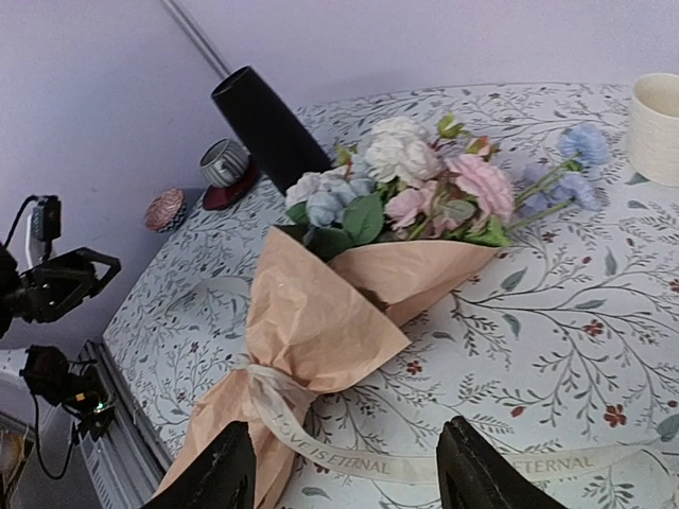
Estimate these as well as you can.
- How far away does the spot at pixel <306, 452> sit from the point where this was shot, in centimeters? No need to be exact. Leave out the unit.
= 24
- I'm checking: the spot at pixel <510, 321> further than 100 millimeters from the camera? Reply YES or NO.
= YES
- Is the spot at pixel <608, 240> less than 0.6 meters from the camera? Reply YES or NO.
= YES
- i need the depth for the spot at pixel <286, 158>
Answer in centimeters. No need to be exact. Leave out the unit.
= 51
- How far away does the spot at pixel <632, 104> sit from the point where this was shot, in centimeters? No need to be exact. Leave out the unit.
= 26
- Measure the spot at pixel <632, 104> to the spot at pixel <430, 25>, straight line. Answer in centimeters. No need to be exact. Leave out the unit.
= 35
